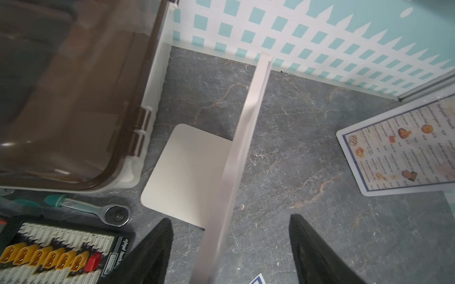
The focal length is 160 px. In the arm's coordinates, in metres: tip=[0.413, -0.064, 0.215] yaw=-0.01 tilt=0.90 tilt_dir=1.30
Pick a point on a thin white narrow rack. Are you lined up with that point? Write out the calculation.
Thin white narrow rack: pixel (251, 108)
Going straight down, the gripper lands at: (229, 227)
Offset right in the picture ~ 0.013 m
Offset up in the picture ~ 0.074 m
Picture right, in the arm's axes = (cos(yaw), sin(yaw)) = (cos(-0.01), sin(-0.01)) = (1.000, -0.010)
Picture up, in the arm's axes = (-sin(yaw), cos(yaw)) = (0.010, 1.000)
Move = offset right * picture right + offset up * picture up = 0.013 * (1.000, -0.010) + 0.074 * (0.010, 1.000) = (0.014, 0.074) m
Goal = tip + move = (0.413, -0.064) + (0.014, 0.074) = (0.427, 0.010) m
Length of the move = sqrt(0.014**2 + 0.074**2) = 0.075 m
Lined up (within 0.02 m)? 0.075 >= 0.02, so no
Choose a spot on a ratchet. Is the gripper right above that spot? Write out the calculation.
Ratchet: pixel (115, 213)
Going straight down, the gripper lands at: (229, 227)
Offset right in the picture ~ -0.110 m
Offset up in the picture ~ 0.003 m
Picture right, in the arm's axes = (cos(yaw), sin(yaw)) = (cos(-0.01), sin(-0.01)) = (1.000, -0.010)
Picture up, in the arm's axes = (-sin(yaw), cos(yaw)) = (0.010, 1.000)
Move = offset right * picture right + offset up * picture up = -0.110 * (1.000, -0.010) + 0.003 * (0.010, 1.000) = (-0.110, 0.004) m
Goal = tip + move = (0.413, -0.064) + (-0.110, 0.004) = (0.303, -0.060) m
Length of the move = sqrt((-0.110)**2 + 0.004**2) = 0.110 m
Lined up (within 0.02 m)? 0.110 >= 0.02, so no
